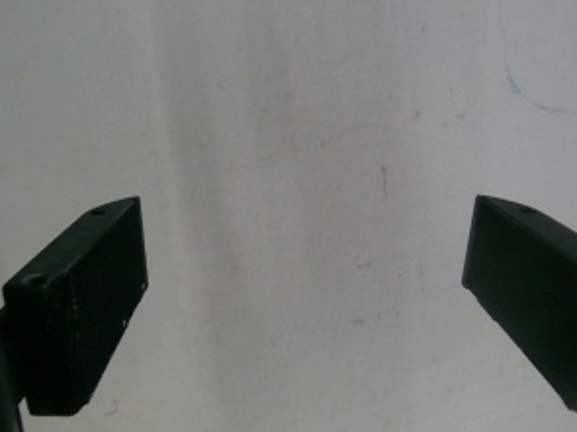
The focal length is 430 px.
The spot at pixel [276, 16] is 0.0in above the table.
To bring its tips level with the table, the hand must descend 2.7in.
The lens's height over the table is 6.9in.
